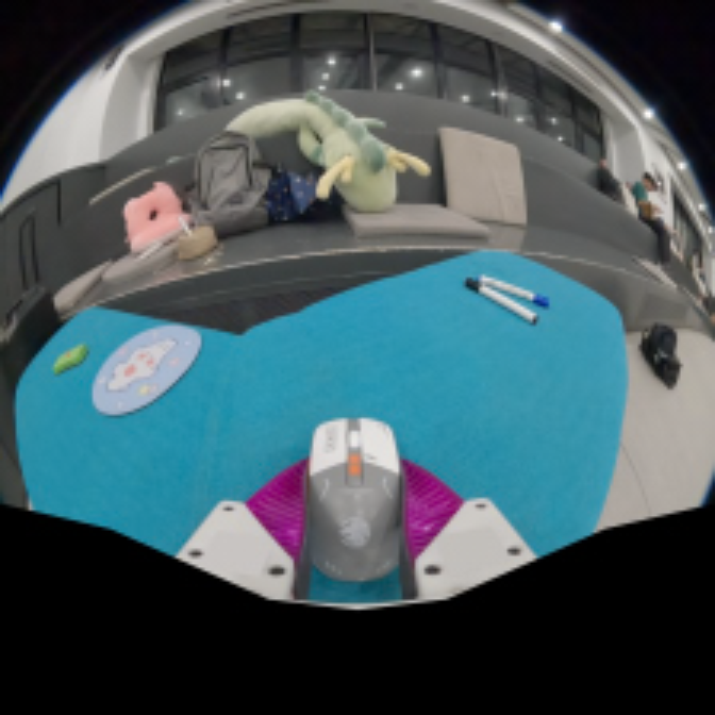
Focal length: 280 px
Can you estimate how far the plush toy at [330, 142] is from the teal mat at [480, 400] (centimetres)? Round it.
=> 95 cm
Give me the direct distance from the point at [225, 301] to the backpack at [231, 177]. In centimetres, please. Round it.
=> 56 cm
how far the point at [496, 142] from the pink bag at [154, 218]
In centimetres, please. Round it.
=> 162 cm
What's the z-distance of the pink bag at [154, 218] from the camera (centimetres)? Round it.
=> 84 cm
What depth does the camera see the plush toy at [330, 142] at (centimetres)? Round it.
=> 75 cm
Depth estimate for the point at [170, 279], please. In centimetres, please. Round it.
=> 61 cm
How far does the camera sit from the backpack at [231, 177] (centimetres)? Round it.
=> 80 cm
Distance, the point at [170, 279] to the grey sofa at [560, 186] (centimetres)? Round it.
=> 196 cm
